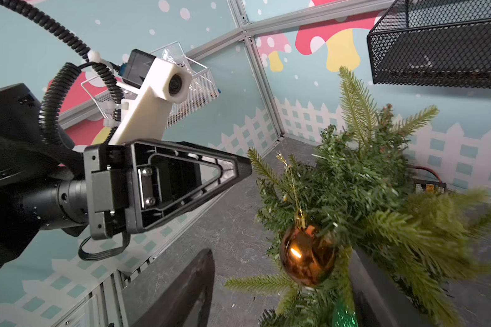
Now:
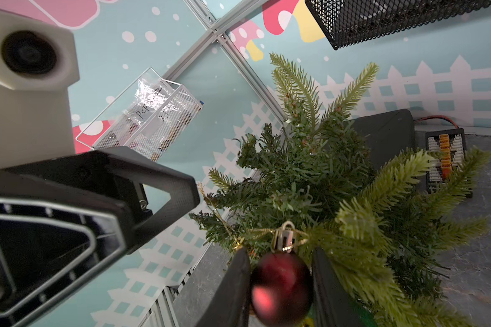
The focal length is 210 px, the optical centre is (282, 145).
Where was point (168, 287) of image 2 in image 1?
[119, 272]
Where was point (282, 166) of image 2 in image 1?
[349, 163]
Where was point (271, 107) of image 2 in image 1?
[272, 118]
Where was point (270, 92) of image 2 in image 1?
[275, 104]
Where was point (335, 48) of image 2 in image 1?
[374, 82]
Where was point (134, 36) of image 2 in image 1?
[169, 7]
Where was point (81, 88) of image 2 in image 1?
[100, 36]
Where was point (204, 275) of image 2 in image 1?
[167, 265]
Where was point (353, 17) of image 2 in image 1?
[402, 62]
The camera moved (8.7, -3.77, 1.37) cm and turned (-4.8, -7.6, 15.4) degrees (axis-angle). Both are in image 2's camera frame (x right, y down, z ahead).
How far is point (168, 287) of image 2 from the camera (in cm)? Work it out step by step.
In image 1: (119, 272)
Lens distortion: small, but non-square pixels can throw off triangulation
Estimated depth ≈ 72.2 cm
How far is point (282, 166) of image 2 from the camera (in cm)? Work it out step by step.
In image 1: (349, 163)
Lens distortion: small
Corrected for the turn = (349, 163) rotated by (4.8, 7.6, -15.4) degrees = (381, 123)
Parallax in x = 381 - 282 = 99 px
Pixels from centre = 381 - 282 = 99 px
Depth = (focal length * move right - pixels from centre * move ahead) / parallax = (210 * 8.7 - 99 * 1.37) / 99 = (1827 - 135.63) / 99 = 1691.37 / 99 = 17.1 cm
